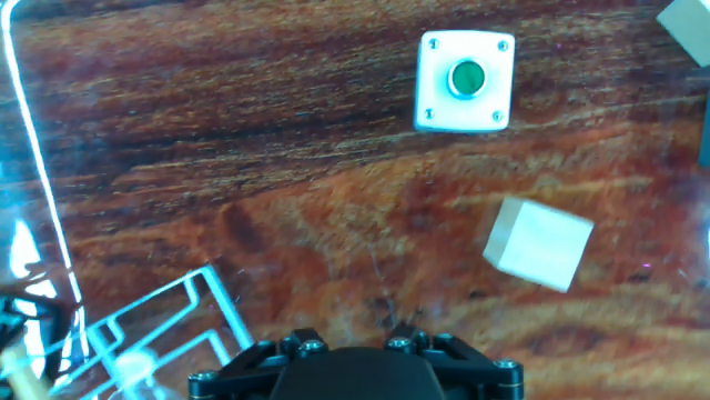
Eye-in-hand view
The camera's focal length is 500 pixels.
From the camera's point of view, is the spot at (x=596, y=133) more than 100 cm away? No
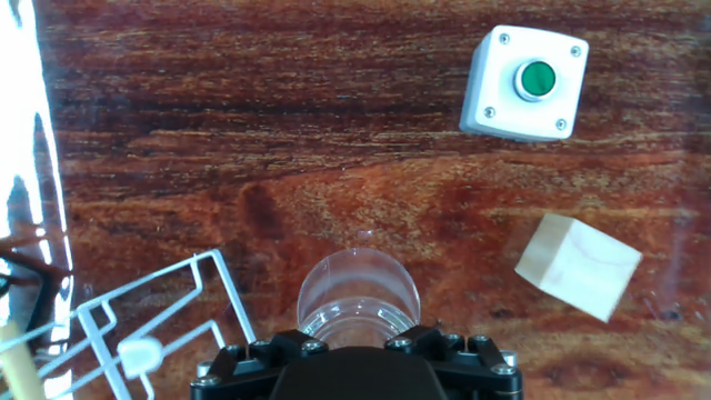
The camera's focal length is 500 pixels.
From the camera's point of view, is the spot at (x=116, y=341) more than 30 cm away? Yes
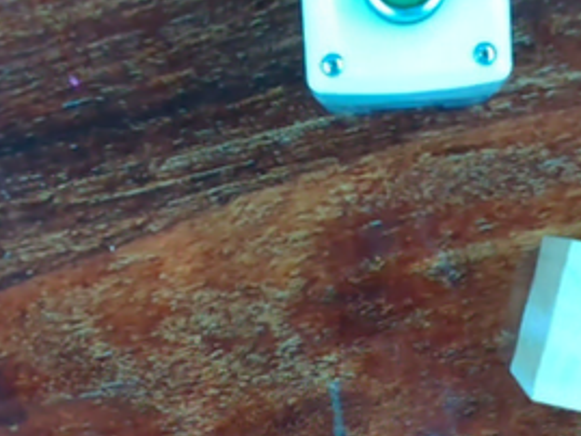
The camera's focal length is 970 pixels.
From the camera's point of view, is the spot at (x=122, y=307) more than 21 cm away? Yes
